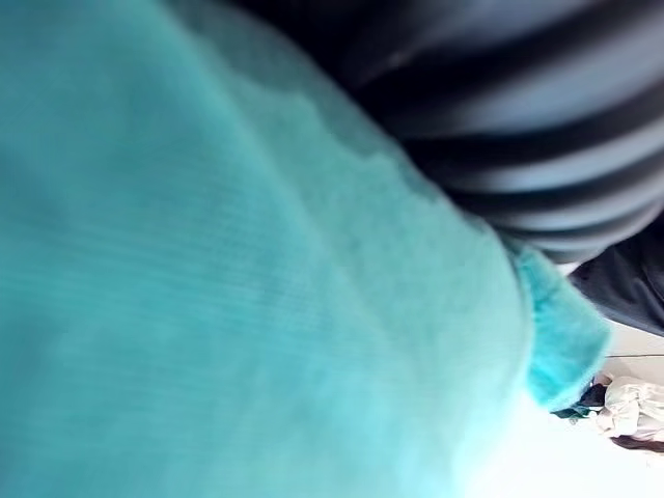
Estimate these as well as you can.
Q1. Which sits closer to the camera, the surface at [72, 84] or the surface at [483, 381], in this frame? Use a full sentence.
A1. From the camera's viewpoint, the closer of the surface at [72, 84] and the surface at [483, 381] is the surface at [72, 84].

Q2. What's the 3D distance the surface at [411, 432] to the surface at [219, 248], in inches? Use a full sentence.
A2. Taking depth into account, the surface at [411, 432] and the surface at [219, 248] are 1.7 inches apart.

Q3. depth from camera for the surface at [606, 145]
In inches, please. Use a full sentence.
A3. From the look of it, the surface at [606, 145] is 2.2 inches from the camera.

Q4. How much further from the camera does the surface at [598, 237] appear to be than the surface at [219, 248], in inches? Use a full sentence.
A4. The depth of the surface at [598, 237] exceeds that of the surface at [219, 248] by 1.3 inches.

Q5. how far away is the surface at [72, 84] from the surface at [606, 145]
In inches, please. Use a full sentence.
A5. The surface at [606, 145] and the surface at [72, 84] sit about 3.2 inches from each other.

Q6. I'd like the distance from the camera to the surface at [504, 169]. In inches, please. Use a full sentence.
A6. The camera is separated from the surface at [504, 169] by 2.4 inches.

